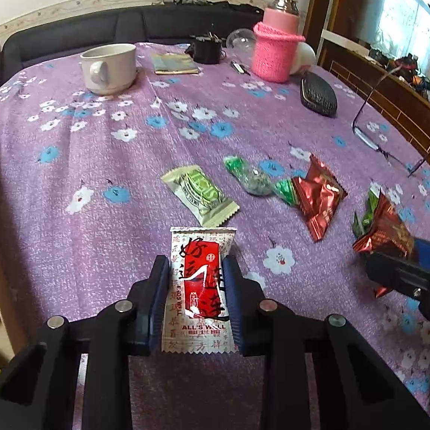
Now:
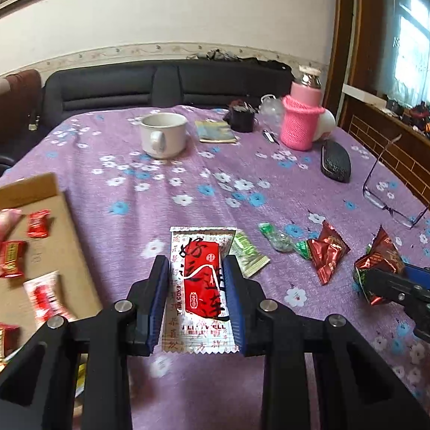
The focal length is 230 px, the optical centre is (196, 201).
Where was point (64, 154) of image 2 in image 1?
[3, 107]
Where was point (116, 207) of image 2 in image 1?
[44, 154]
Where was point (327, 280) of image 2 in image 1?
[321, 235]
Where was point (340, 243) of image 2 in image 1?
[335, 184]
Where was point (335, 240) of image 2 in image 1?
[329, 180]
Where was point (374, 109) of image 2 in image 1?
[356, 55]
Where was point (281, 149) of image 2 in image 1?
[252, 80]
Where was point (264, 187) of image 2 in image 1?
[231, 116]
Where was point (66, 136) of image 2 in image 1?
[10, 89]
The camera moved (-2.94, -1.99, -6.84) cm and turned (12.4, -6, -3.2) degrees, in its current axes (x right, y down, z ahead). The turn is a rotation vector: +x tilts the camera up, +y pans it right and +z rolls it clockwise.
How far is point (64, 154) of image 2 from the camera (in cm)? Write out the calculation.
In image 1: (3, 107)
Lens distortion: too large to triangulate
Depth ~ 39.8 cm
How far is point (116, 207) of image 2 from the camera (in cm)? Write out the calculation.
In image 1: (44, 154)
Lens distortion: too large to triangulate
Depth ~ 28.9 cm
